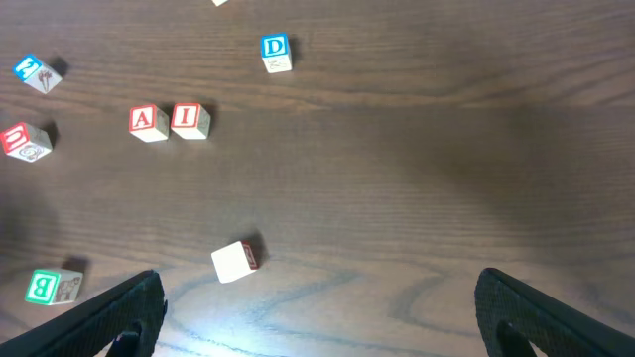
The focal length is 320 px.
Question: What is the projected distance from the fingertips to the red-faced cube at column 190, row 117 along the approach direction? Report lengths in cm. Number only.
Answer: 27

Question: What distance lies between the block at column 27, row 145 and the tips of the gripper? Report lengths in cm. Number only.
Answer: 43

Question: Is the red-faced cube at column 190, row 117 left or right of the gripper, and by how much? Report lengths in cm. Number only. Count right as positive.
Answer: -14

